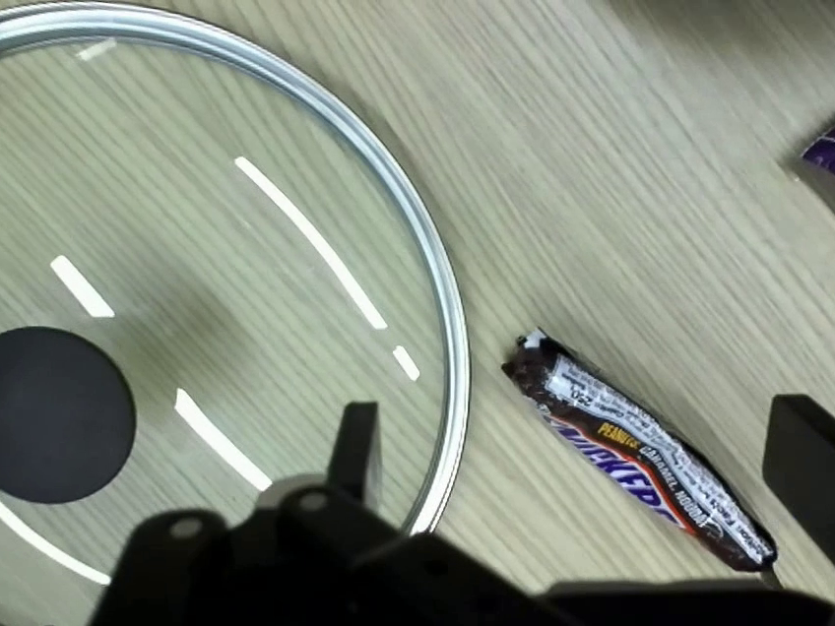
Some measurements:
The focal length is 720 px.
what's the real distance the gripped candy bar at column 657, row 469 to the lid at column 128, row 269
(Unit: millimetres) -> Best guess: 220 millimetres.
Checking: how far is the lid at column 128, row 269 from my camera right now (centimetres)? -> Depth: 28.6 centimetres.
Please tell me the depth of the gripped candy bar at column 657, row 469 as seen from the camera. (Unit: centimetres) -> 27.3 centimetres.
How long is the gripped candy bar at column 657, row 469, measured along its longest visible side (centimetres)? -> Estimated 12.6 centimetres.
